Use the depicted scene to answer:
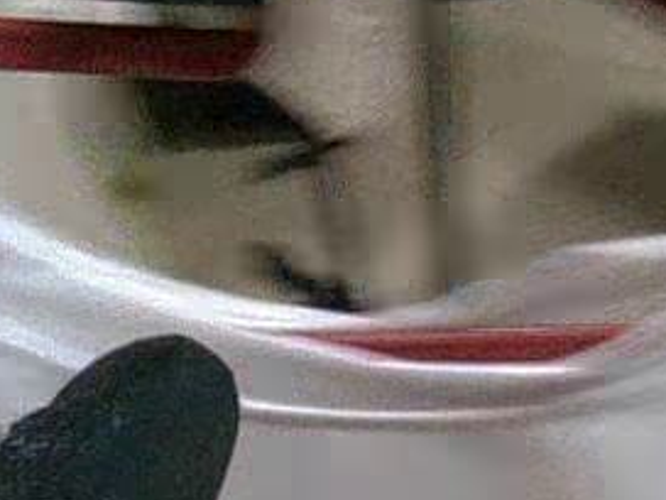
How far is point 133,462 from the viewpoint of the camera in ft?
0.258

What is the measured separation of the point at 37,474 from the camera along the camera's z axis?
0.074m

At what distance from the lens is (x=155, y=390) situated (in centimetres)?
8.7

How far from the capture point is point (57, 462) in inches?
2.97

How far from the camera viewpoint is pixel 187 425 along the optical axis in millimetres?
89

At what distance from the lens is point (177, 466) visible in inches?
3.38

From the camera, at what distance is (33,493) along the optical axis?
0.072m

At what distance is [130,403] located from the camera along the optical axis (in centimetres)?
8.3
